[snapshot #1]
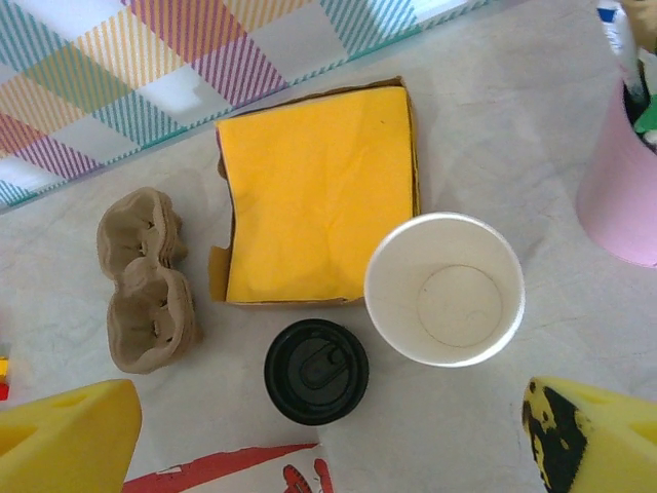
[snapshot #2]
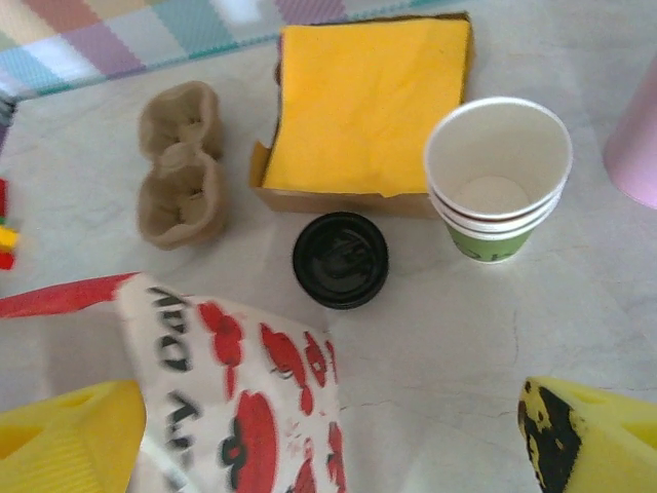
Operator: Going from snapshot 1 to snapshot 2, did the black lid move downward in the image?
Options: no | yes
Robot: no
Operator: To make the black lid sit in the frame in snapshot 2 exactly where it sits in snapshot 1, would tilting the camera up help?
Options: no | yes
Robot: yes
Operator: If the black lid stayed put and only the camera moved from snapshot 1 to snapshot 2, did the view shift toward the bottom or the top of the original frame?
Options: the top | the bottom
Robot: the bottom
